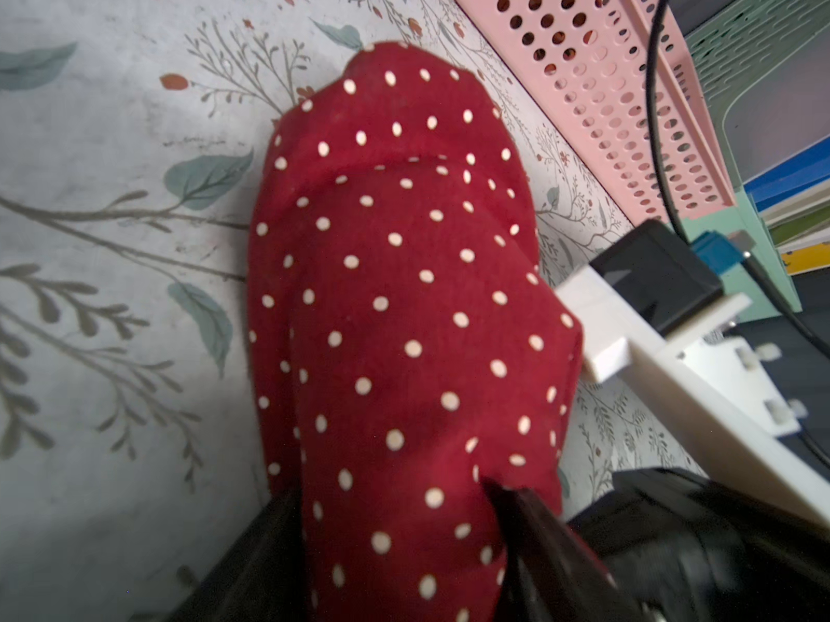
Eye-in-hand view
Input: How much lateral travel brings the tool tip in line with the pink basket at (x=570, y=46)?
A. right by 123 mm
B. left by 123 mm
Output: A.
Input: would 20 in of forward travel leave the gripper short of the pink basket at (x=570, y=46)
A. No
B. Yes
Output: A.
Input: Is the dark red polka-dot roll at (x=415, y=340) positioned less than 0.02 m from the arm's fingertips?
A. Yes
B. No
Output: B.
